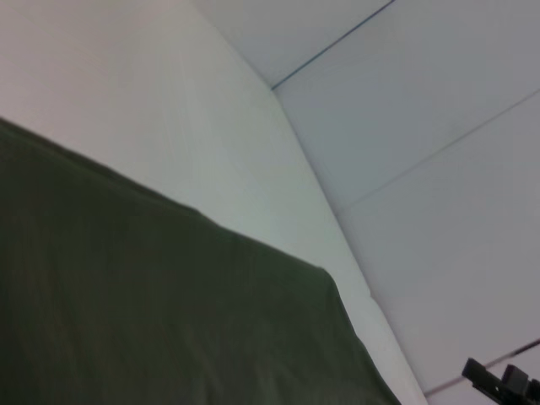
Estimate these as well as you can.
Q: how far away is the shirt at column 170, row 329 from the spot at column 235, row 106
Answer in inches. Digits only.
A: 21.9
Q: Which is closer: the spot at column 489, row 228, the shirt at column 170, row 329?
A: shirt at column 170, row 329
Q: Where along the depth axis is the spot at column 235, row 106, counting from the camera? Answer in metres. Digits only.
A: 0.832
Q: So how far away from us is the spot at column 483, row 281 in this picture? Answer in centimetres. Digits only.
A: 86.9
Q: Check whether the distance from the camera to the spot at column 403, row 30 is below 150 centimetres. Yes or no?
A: Yes
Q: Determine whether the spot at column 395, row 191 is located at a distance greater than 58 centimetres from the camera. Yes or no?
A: Yes
